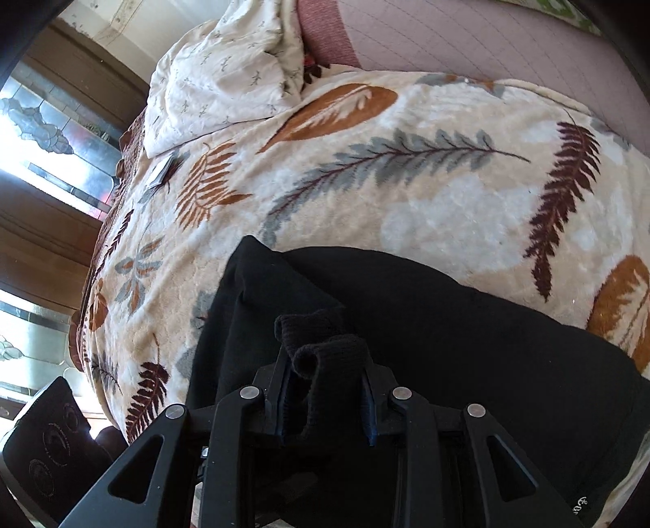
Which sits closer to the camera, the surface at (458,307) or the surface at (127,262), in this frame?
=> Looking at the surface at (458,307) and the surface at (127,262), the camera sits closer to the surface at (458,307).
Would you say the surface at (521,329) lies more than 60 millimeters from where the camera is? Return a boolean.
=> True
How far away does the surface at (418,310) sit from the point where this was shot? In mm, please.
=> From the lens, the surface at (418,310) is about 132 millimeters away.
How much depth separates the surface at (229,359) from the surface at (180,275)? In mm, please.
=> The surface at (180,275) sits deeper in the scene than the surface at (229,359), by 114 millimeters.
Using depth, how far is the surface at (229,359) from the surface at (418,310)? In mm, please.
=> The Euclidean distance from the surface at (229,359) to the surface at (418,310) measures 116 millimeters.
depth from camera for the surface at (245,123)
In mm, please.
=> The surface at (245,123) is at a depth of 304 millimeters.
